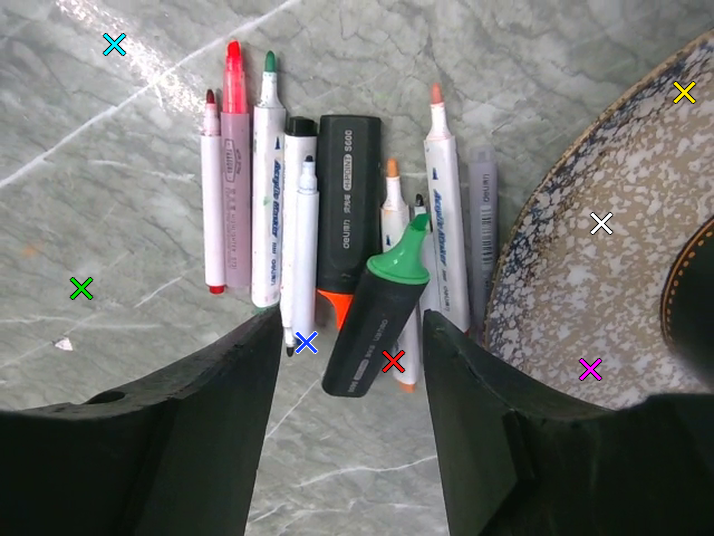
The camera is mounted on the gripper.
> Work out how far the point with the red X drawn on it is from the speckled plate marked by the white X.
4.3in
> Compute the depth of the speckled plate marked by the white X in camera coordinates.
7.1in
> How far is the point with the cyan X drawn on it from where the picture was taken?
6.7in
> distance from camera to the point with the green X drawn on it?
8.4in
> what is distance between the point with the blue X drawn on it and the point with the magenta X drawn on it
5.3in
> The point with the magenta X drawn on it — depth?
8.2in
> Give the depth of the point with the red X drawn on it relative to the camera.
8.4in
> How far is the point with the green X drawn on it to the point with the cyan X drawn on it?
4.5in
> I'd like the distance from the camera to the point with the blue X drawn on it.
7.8in
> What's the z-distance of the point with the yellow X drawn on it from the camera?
6.1in
